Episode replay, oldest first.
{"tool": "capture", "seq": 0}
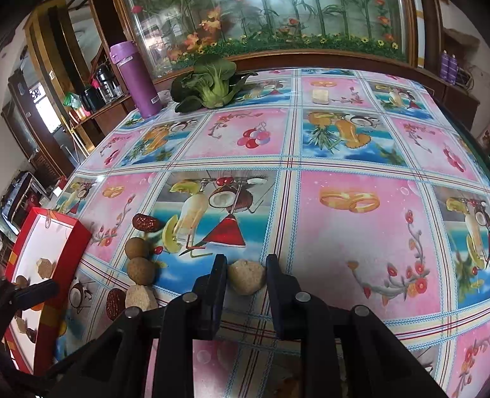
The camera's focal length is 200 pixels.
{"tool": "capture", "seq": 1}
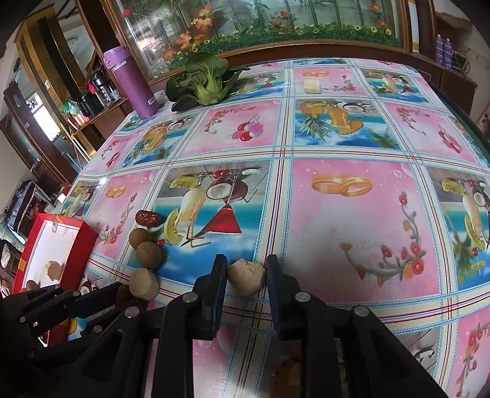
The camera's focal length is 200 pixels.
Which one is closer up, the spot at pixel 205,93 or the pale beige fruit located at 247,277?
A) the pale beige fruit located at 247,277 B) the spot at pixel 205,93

A) the pale beige fruit located at 247,277

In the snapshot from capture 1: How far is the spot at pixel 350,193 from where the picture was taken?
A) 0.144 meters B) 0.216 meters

A) 0.144 meters

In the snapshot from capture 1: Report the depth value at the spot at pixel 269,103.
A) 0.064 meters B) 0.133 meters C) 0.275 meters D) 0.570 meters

C) 0.275 meters

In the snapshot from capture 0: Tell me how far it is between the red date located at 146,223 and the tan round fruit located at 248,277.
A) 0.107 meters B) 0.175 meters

A) 0.107 meters

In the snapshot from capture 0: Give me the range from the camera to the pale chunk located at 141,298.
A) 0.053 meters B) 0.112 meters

B) 0.112 meters

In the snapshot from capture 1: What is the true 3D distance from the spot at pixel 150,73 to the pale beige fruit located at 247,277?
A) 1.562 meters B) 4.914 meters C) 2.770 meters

A) 1.562 meters

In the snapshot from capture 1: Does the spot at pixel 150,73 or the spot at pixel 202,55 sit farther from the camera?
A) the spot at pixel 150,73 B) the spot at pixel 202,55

A) the spot at pixel 150,73

